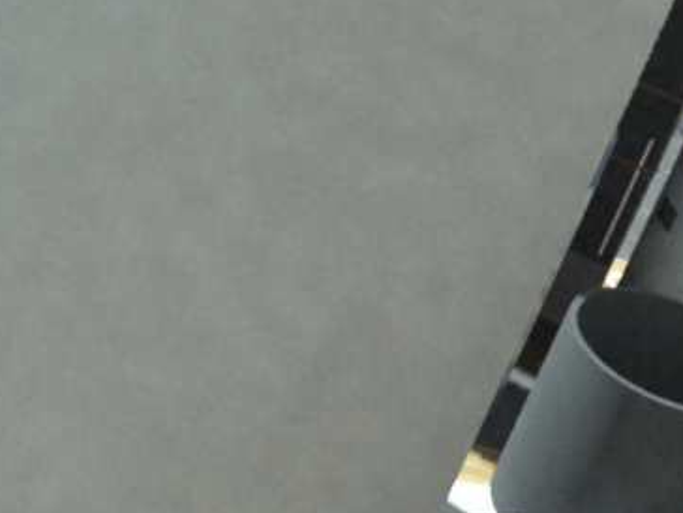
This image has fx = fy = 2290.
Prompt: between the mug at (640, 442) and point (267, 128) which is further from camera
Tell me briefly.
Response: The mug at (640, 442) is deeper.

Prompt: please estimate depth for point (610, 61)
Tell me briefly.
Response: Point (610, 61) sits about 0.610 m away.

Prompt: Tell me how far it is between point (668, 429) and the mug at (640, 442). Tell me briefly.
Response: Around 0.011 m, point to point.

Prompt: Is distance camera to point (449, 440) smaller than 0.3 m?
Response: No.

Prompt: How far is point (642, 153) from point (68, 136)? Tell me briefly.
Response: It comes to 0.563 m.

Prompt: Please estimate how far point (610, 61) lies from point (267, 128). Tell me briefly.
Response: It comes to 0.194 m.

